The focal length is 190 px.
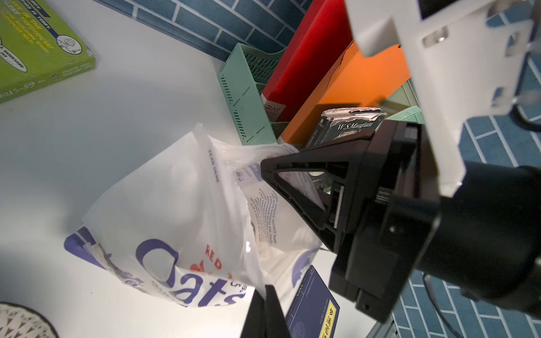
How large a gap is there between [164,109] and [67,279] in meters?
0.25

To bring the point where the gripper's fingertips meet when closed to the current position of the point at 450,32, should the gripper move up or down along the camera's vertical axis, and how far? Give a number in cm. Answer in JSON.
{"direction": "up", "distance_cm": 9.6}

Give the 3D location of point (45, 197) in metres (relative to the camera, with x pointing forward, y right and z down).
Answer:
(0.205, -0.237, 0.016)

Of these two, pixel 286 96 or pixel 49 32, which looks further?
pixel 286 96

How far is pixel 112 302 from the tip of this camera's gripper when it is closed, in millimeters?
226

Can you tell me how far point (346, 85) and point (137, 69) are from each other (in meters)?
0.34

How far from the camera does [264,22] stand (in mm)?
417

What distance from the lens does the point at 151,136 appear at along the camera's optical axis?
0.972ft

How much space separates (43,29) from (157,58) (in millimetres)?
139

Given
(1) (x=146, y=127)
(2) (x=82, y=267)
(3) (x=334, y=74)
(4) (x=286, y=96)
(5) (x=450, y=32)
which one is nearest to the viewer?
(5) (x=450, y=32)

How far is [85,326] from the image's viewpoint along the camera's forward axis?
0.20 metres

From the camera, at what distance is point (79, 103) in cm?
24.9

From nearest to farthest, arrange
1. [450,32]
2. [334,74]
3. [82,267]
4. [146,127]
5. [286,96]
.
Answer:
[450,32]
[82,267]
[334,74]
[146,127]
[286,96]

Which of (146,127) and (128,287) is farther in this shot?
(146,127)

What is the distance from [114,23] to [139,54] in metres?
0.05

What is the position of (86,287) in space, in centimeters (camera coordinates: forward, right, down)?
(20.6, -19.4, 10.7)

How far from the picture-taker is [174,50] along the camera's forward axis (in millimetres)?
368

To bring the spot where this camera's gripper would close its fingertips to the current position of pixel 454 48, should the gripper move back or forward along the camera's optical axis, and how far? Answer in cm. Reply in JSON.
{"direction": "back", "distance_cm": 3.1}

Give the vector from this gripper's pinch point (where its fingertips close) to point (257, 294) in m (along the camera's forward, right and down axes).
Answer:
(-0.010, -0.003, -0.003)

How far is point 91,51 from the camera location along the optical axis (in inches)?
10.89

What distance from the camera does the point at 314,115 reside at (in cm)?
32.3

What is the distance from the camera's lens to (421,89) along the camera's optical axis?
0.07m

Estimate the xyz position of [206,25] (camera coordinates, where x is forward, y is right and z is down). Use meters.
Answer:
(0.394, -0.121, -0.303)

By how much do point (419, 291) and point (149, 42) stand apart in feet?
3.03

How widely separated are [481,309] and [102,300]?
82.3 cm

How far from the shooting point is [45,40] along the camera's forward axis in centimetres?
22.3
